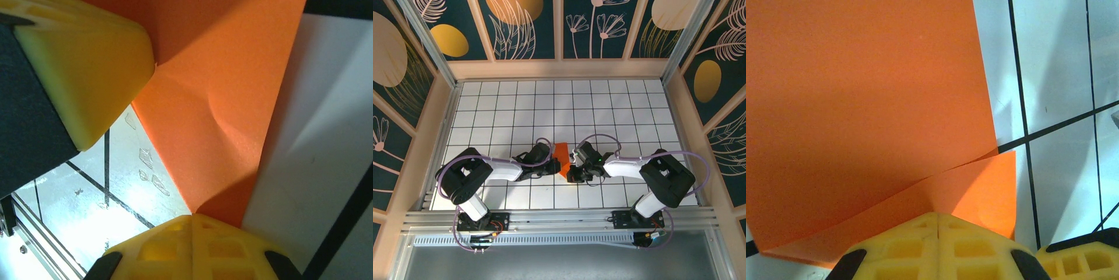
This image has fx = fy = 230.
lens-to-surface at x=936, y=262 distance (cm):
6
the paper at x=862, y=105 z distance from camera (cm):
8
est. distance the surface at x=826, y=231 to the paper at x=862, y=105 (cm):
4
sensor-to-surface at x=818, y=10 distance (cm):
7
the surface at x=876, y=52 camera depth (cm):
8
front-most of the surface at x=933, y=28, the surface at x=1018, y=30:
surface at x=933, y=28
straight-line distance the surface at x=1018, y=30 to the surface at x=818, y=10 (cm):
10
